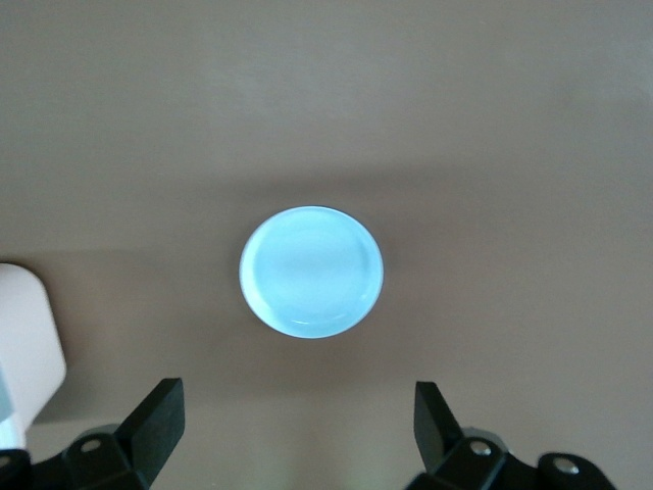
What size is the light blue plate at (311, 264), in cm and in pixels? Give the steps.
Actual span: about 18.6 cm
Opposite edges: (240, 272), (382, 272)
Span in pixels = 382 - 240 = 142 px
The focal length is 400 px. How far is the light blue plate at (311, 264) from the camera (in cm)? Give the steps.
Distance from the camera = focal length * actual span / span in pixels = 400 * 18.6 / 142 = 52.4 cm
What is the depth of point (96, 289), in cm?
52.8
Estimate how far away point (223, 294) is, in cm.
53.9
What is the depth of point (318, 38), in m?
0.456
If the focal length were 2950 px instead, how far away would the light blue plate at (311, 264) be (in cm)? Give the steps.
Distance from the camera = focal length * actual span / span in pixels = 2950 * 18.6 / 142 = 386.4 cm
